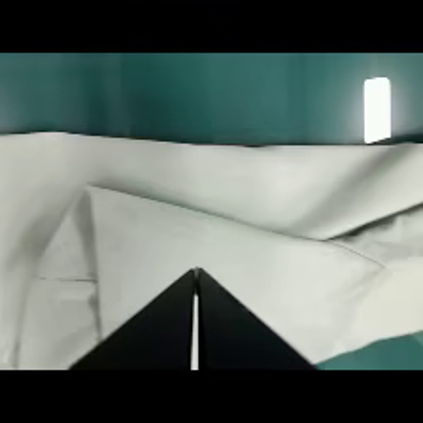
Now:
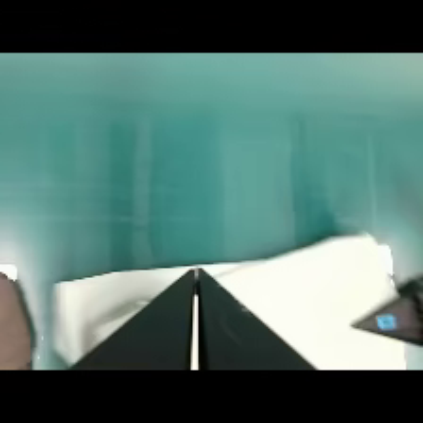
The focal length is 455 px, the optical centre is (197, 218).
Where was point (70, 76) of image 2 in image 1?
out of view
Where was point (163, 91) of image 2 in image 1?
out of view
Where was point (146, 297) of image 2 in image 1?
[51, 191]
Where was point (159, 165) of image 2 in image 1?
out of view
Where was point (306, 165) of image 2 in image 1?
out of view
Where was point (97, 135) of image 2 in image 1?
out of view
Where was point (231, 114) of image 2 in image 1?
out of view
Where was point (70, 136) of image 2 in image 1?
out of view
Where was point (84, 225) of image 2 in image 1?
out of view
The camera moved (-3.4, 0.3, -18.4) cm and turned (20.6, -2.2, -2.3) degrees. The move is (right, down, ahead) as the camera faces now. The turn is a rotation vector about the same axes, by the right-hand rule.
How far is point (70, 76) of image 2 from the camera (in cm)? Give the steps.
Same point in image 1: out of view, so can't triangulate
Depth ≈ 52.2 cm
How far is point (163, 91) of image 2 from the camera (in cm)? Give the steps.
Same point in image 1: out of view, so can't triangulate
Depth ≈ 55.3 cm
